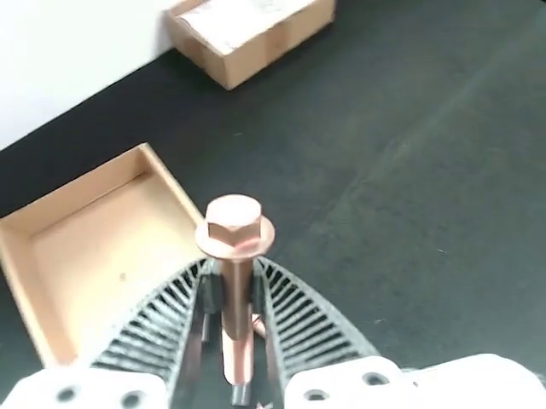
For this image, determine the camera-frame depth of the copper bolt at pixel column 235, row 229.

Approximately 11 cm

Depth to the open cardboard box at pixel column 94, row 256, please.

Approximately 36 cm

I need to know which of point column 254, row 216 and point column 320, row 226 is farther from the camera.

Point column 320, row 226

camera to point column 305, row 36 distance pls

Approximately 52 cm

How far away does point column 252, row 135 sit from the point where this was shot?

Approximately 44 cm

